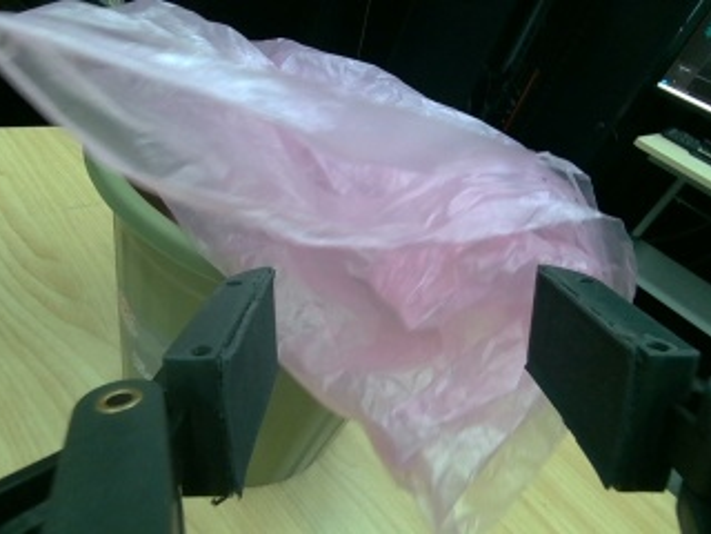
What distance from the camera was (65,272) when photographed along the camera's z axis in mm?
398

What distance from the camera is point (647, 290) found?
1743 millimetres

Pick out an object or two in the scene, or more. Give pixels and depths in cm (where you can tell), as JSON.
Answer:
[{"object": "bin", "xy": [154, 281], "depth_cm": 20.8}, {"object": "bag", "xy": [394, 248]}]

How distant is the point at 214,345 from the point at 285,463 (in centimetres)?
25.9

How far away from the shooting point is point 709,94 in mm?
1465

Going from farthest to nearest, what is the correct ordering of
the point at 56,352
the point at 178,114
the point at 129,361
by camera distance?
the point at 56,352
the point at 129,361
the point at 178,114

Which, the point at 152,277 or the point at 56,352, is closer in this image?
the point at 152,277

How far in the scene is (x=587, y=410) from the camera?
80mm

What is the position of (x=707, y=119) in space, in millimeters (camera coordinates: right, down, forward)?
(1101, -462, 1480)

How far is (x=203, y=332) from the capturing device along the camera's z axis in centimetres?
7.5

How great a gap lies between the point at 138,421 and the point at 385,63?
61.92 inches

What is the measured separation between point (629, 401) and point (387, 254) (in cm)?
7.9

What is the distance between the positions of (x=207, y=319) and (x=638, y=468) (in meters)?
0.071

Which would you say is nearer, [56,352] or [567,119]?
[56,352]

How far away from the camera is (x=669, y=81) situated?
1.517m

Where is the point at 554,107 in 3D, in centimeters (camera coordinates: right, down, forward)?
(72.3, -57.7, 173.6)

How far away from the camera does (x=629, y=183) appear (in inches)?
67.60

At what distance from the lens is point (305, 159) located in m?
0.155
